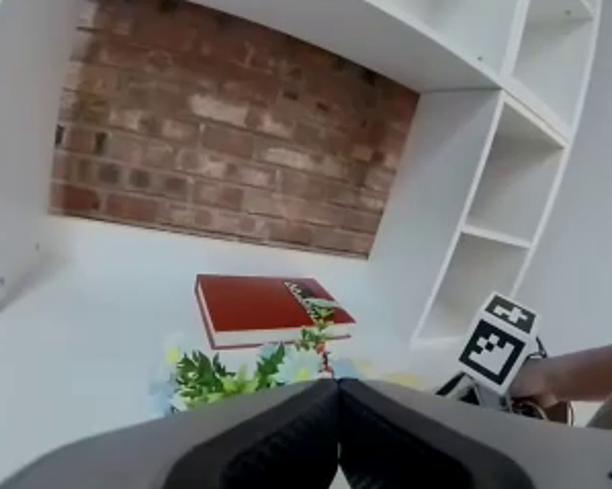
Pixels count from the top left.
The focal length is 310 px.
the spot at 254,78 distance from lens - 59.1 cm
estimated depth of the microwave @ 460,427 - no microwave in view
plant (x, y) - 205,381
